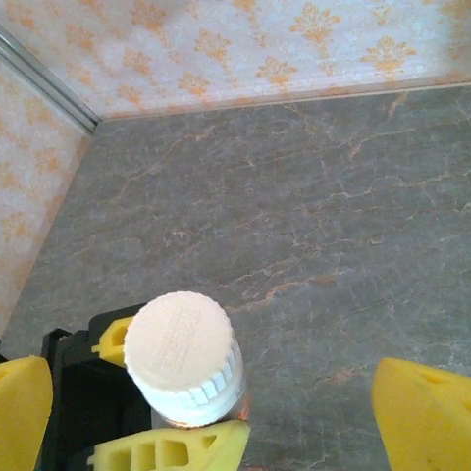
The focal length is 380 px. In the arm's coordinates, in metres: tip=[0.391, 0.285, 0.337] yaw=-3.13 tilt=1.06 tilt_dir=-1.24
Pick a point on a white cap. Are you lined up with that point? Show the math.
White cap: at (182, 350)
Spot straight below the gripper: (387, 429)
Offset right in the picture ≈ -0.030 m
Offset up in the picture ≈ 0.016 m
Picture right, in the arm's axes = (cos(yaw), sin(yaw)) = (cos(-3.13), sin(-3.13)) = (-1.000, -0.012)
Picture up, in the arm's axes = (-sin(yaw), cos(yaw)) = (0.012, -1.000)
Move = offset right * picture right + offset up * picture up = -0.030 * (-1.000, -0.012) + 0.016 * (0.012, -1.000) = (0.030, -0.016) m
New position = tip + move = (0.391, 0.285) + (0.030, -0.016) = (0.421, 0.269) m
Distance to move = sqrt(0.030^2 + (-0.016)^2) = 0.034 m
Lined up (within 0.02 m)? 0.034 >= 0.02, so no
